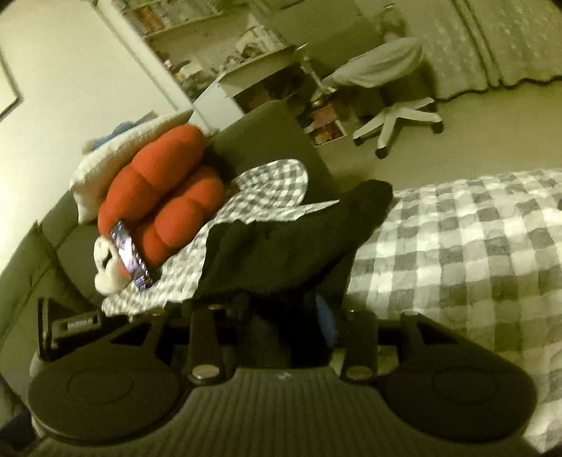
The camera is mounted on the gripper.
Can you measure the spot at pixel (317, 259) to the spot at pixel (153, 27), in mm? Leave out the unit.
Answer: 1544
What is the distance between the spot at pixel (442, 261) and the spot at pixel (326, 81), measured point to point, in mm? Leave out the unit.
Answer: 1254
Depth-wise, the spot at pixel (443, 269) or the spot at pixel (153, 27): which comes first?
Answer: spot at pixel (443, 269)
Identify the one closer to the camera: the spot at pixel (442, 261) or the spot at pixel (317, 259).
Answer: spot at pixel (442, 261)
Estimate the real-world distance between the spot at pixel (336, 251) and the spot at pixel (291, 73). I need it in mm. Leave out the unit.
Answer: 1685
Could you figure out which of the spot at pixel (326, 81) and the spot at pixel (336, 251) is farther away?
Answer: spot at pixel (326, 81)
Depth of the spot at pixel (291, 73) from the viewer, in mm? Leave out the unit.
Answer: 1499
